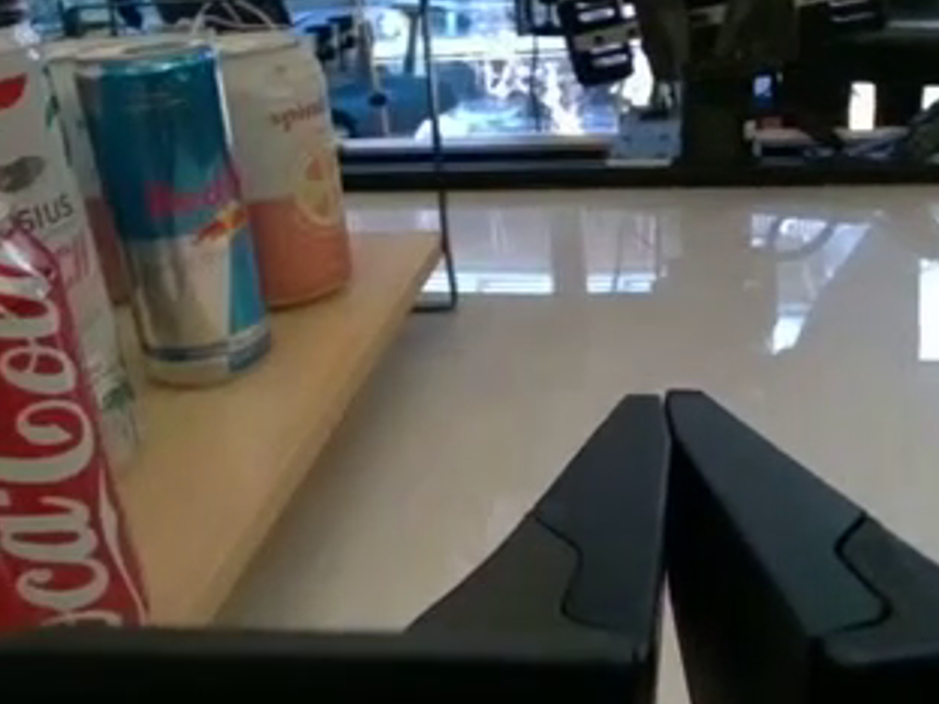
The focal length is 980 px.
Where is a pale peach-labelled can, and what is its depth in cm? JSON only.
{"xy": [278, 118], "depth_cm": 42.4}
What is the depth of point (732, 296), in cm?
55.3
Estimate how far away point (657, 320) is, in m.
0.530
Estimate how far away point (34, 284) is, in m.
0.214
